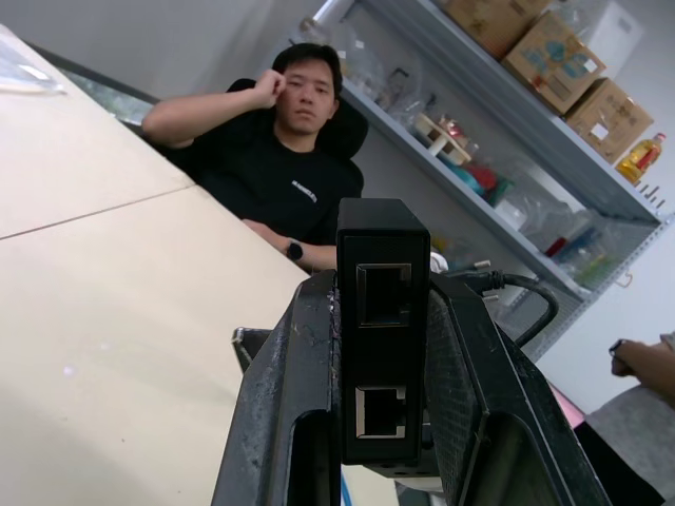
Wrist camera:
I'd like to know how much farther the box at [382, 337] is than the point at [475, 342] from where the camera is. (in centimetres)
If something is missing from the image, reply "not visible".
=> 2.1cm
